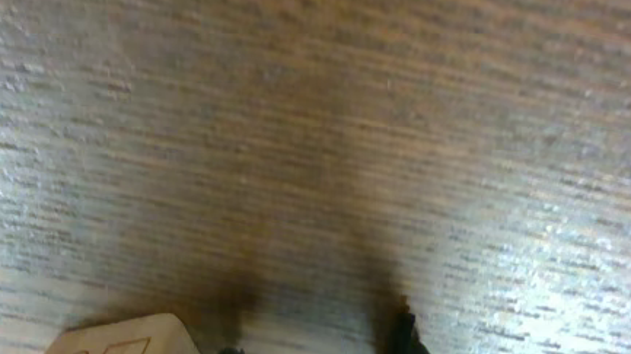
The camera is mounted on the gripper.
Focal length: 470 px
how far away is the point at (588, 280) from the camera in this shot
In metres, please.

0.086 metres

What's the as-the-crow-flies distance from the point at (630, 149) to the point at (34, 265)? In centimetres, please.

10.7 centimetres

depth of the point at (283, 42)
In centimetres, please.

6.9 centimetres

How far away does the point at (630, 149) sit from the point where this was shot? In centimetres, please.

7.5 centimetres

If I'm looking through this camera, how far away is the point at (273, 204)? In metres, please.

0.081 metres

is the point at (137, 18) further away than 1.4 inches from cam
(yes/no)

yes

